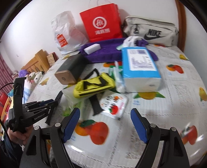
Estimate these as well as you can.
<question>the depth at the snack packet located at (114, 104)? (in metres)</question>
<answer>0.184 m</answer>
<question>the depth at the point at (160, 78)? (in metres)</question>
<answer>0.144 m</answer>
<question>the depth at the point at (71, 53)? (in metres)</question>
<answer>0.520 m</answer>
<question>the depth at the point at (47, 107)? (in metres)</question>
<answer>0.169 m</answer>
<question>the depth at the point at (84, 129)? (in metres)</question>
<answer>0.164 m</answer>
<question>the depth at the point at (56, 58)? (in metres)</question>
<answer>0.811 m</answer>
